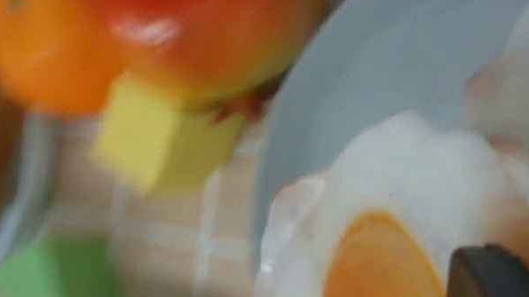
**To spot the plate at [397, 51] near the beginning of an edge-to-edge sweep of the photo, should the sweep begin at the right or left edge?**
Right

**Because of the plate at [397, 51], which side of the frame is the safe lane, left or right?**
Left

